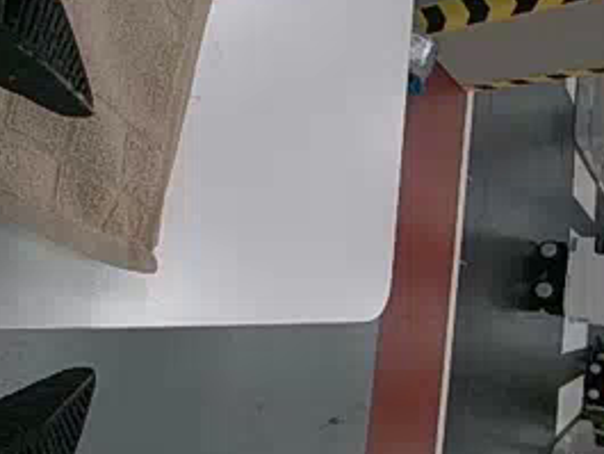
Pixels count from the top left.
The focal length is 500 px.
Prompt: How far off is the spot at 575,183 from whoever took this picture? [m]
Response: 6.179 meters

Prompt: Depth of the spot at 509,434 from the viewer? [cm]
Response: 407.2 centimeters

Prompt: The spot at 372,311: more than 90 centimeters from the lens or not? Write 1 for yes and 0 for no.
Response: 0

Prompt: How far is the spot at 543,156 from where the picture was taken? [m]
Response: 4.680 meters

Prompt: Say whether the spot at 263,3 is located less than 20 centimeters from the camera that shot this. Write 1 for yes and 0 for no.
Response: 0

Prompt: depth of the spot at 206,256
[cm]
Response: 30.1 centimeters

